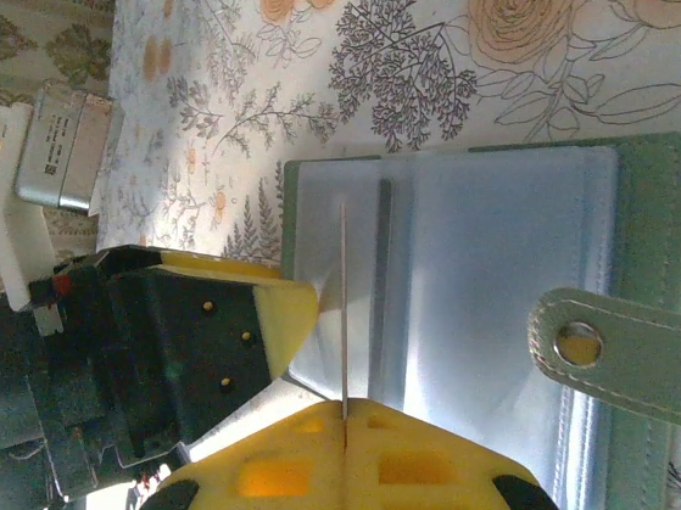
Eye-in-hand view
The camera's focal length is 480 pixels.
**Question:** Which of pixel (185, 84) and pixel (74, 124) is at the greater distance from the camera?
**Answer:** Pixel (185, 84).

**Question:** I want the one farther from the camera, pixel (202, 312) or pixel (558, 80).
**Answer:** Pixel (202, 312).

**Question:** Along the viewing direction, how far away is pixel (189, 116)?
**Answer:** Around 33.8 centimetres.

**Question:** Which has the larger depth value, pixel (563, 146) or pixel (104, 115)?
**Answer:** Pixel (104, 115).

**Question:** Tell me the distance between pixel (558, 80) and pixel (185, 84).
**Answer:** Around 28.6 centimetres.

